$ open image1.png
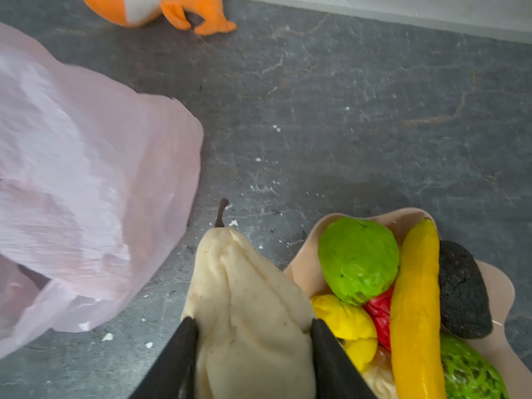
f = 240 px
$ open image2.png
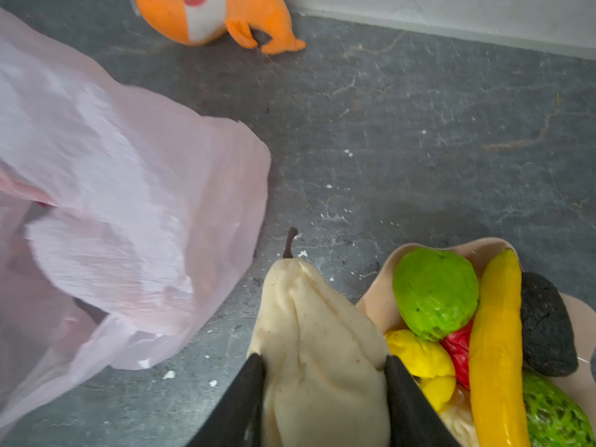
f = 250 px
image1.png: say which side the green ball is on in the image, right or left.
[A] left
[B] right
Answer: B
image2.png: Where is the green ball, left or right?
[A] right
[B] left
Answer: A
